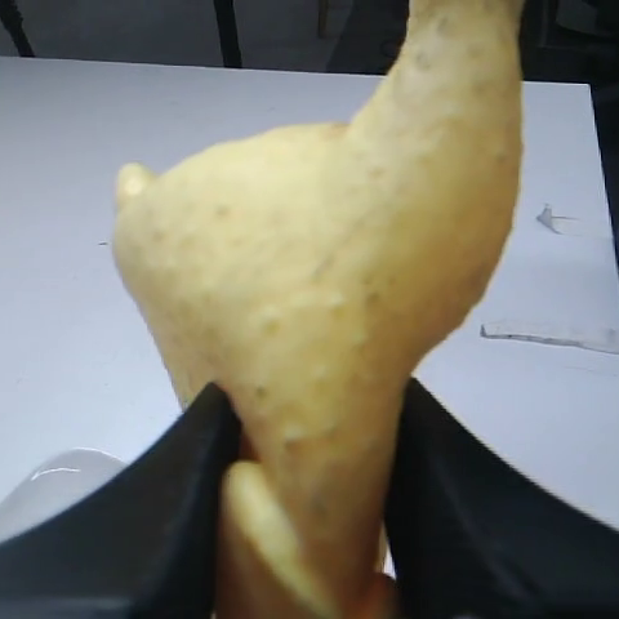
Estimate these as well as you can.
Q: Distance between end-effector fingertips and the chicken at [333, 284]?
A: 40 mm.
